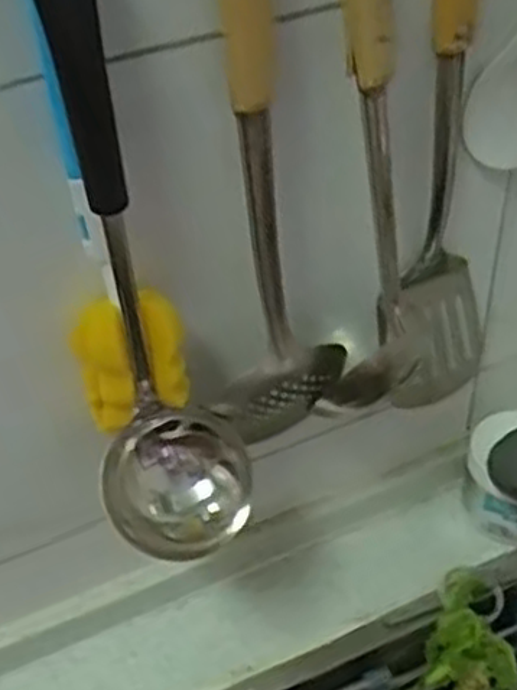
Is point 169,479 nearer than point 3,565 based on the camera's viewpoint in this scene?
Yes

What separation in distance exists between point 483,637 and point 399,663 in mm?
69

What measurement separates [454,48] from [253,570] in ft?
1.312

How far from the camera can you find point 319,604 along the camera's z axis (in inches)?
26.98

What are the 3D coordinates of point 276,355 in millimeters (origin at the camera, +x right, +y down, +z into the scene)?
(10, 6, 538)

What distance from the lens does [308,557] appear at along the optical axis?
71.8 centimetres

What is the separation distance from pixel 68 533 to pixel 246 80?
0.318m

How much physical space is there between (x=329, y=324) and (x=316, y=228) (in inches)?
3.34

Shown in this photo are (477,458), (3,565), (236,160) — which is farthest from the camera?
(477,458)

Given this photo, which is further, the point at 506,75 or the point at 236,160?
the point at 506,75

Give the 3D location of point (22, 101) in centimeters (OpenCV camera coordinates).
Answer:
(-10.6, -10.9, 42.4)

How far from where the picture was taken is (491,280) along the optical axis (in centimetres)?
65.9

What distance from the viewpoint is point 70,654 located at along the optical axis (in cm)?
65.3

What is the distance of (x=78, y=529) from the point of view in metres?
0.612

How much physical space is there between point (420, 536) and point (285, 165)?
33.4cm

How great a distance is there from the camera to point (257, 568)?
2.316 feet

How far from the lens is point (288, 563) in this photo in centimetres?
71.1

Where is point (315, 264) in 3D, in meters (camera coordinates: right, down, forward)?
(0.037, -0.051, 0.606)

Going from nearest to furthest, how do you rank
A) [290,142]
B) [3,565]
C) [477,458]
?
[290,142] < [3,565] < [477,458]

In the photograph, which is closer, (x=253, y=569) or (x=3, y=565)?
(x=3, y=565)

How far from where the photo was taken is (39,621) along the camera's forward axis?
25.28 inches

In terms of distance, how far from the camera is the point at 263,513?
2.267ft

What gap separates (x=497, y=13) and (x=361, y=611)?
41.0 centimetres
